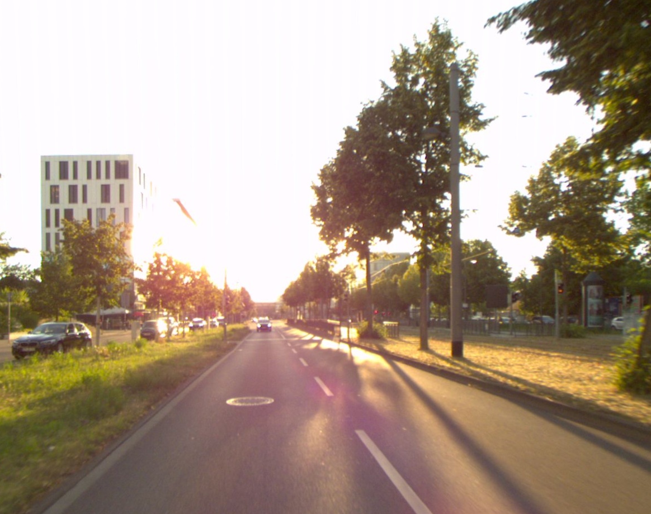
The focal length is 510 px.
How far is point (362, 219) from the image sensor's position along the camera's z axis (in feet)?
63.6

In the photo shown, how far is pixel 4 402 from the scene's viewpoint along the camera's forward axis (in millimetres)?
8343

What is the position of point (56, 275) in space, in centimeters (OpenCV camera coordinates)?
(-2387, 154, 4254)

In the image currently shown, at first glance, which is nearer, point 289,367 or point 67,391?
point 67,391

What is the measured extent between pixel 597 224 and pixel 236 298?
57608 millimetres

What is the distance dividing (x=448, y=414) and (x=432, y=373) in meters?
5.05

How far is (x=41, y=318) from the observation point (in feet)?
128

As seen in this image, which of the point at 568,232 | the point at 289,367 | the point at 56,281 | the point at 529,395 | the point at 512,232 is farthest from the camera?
the point at 56,281

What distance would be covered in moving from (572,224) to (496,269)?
4252cm

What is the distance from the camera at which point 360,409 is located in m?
8.72

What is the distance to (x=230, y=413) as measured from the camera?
8331mm

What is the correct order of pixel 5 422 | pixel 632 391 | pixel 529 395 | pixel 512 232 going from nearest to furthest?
1. pixel 5 422
2. pixel 632 391
3. pixel 529 395
4. pixel 512 232

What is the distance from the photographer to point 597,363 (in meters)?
15.0

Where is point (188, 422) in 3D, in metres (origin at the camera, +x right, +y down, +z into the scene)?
(-2.23, 2.65, 7.73)

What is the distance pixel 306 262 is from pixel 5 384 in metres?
48.8

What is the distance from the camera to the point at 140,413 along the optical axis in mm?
7878

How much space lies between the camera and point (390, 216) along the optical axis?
17.9 m

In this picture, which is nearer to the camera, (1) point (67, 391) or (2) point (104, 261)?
(1) point (67, 391)

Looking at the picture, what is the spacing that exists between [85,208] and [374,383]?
70.4 metres

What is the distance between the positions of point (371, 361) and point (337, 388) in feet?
21.8

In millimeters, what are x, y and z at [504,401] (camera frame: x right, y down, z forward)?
(3126, 2609, 9286)

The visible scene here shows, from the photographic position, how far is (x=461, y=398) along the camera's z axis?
394 inches

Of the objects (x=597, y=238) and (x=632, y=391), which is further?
(x=597, y=238)
